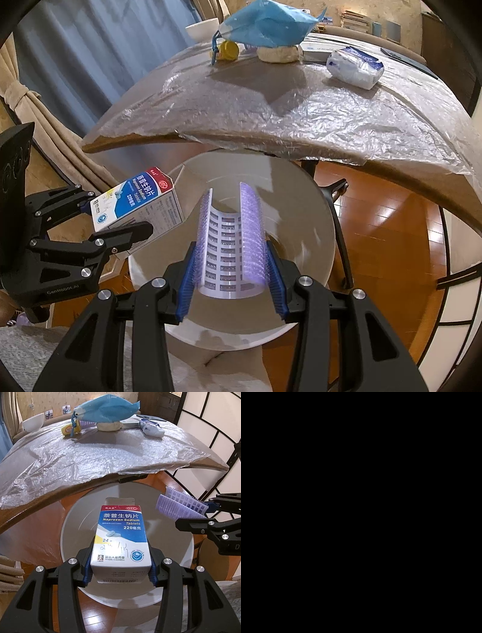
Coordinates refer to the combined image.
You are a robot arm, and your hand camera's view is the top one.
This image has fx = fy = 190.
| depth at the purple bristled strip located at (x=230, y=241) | 10.6 centimetres |
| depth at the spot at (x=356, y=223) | 84.4 centimetres |
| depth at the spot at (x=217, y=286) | 8.9 centimetres |
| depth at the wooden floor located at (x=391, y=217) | 77.8 centimetres |
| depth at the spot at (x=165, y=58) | 89.7 centimetres |
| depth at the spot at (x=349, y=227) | 84.7 centimetres |
